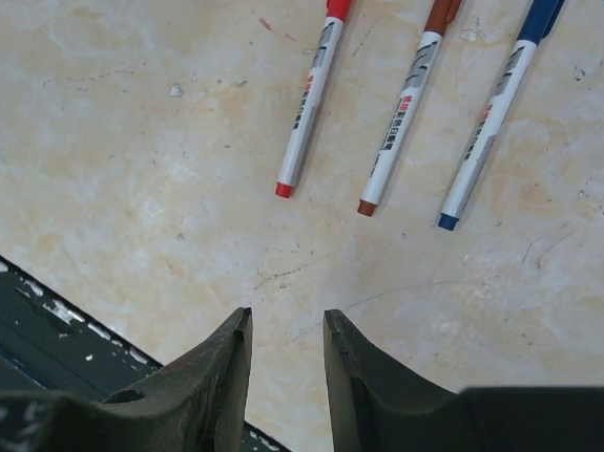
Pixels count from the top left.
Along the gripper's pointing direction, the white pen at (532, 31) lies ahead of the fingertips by 131 mm.
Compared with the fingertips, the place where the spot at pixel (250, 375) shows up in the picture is lower.
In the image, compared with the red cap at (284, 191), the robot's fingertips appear lower.
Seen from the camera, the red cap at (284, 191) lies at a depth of 237 mm.
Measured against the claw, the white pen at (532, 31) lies right.
